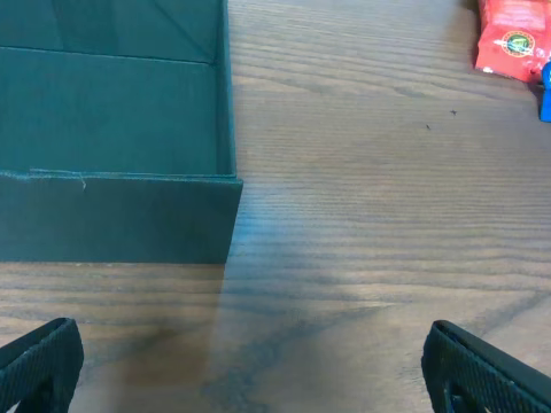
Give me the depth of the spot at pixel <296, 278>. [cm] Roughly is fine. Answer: 22 cm
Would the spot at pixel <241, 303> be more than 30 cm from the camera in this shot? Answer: no
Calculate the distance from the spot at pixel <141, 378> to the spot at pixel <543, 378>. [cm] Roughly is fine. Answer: 16 cm
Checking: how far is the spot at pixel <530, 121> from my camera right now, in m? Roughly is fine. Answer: 0.35 m
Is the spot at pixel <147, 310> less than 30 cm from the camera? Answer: yes
